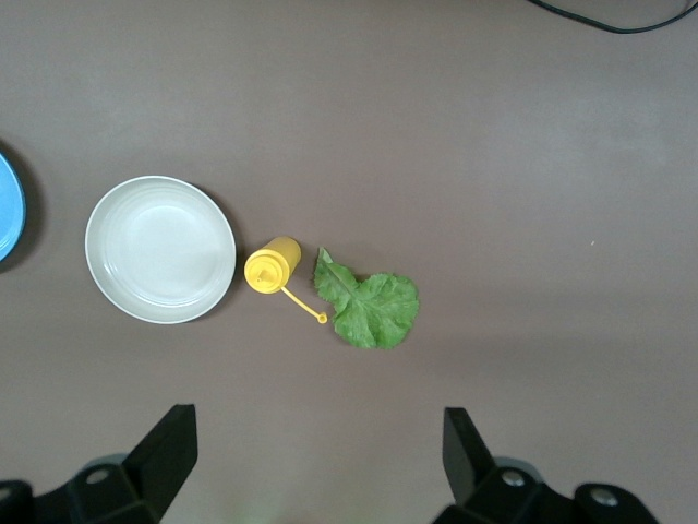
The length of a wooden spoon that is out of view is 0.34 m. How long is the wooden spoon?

The wooden spoon is 0.34 m long.

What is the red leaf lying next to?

The leaf is green, not red, and it lies next to a small yellow bottle.

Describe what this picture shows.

A white plate, a small yellow bottle and a green leaf sit in a row on a grey-brown surface, with part of a blue round item at the left, a dark cable at the top and black gripper parts at the bottom.

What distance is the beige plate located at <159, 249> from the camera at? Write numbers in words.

Fifty-seven centimetres.

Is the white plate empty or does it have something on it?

Empty

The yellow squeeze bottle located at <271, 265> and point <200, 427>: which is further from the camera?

Point <200, 427>.

